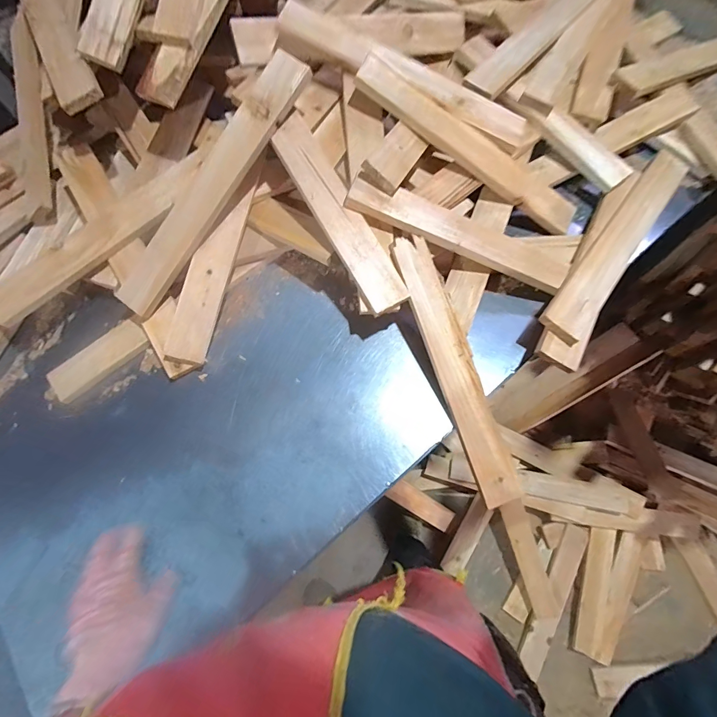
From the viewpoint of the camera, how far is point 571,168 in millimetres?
784

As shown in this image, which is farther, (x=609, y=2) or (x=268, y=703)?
(x=609, y=2)

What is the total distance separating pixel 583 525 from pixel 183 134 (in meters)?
1.552

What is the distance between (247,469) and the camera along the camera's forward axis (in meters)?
0.627

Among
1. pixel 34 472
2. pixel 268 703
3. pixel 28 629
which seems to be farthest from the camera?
pixel 34 472

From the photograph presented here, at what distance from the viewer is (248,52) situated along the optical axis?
0.680 metres

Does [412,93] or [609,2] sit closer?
[412,93]

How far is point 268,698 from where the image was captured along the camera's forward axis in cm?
23.6

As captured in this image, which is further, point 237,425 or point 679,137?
point 679,137

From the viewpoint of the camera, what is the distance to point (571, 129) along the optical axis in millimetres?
773

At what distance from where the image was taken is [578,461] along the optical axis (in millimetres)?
1211

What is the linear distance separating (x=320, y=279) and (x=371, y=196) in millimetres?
193

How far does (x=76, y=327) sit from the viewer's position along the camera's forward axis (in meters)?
0.744

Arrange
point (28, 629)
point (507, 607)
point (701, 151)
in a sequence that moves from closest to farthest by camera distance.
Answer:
point (28, 629), point (701, 151), point (507, 607)

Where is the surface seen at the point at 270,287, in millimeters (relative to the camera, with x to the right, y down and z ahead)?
(-175, -142, 739)

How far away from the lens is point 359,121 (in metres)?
0.680

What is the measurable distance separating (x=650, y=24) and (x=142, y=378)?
1.509m

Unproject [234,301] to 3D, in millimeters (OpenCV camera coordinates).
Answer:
(-245, -114, 733)

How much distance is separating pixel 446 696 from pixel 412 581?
1.775ft

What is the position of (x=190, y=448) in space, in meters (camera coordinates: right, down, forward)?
(-0.294, 0.157, 0.648)

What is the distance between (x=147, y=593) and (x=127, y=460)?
0.884ft

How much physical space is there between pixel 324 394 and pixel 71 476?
0.467 meters

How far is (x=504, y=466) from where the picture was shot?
2.030 ft
